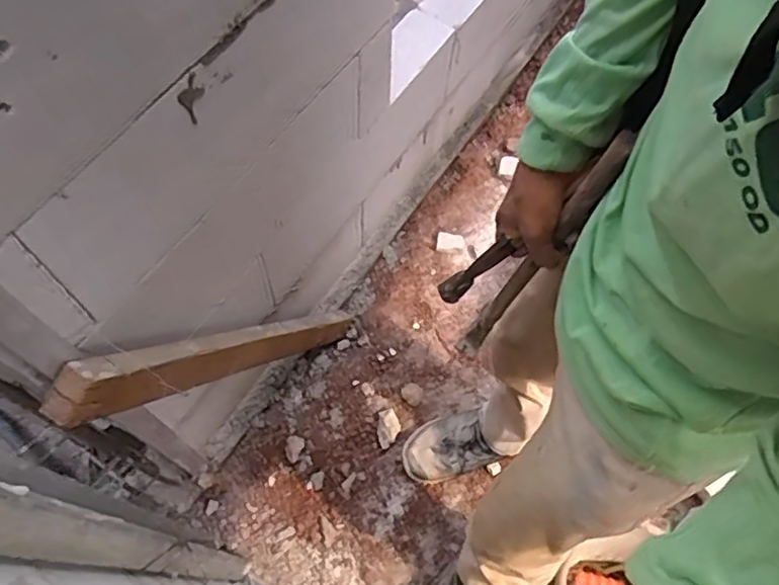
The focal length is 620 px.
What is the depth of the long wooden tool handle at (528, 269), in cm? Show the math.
Edge pixels: (632, 132), (470, 354)
True span ~ 28.0 cm
Span in pixels = sqrt((632 - 470)**2 + (354 - 132)**2) = 275 px
Depth = focal length * true span / span in pixels = 620 * 28.0 / 275 = 63.1 cm
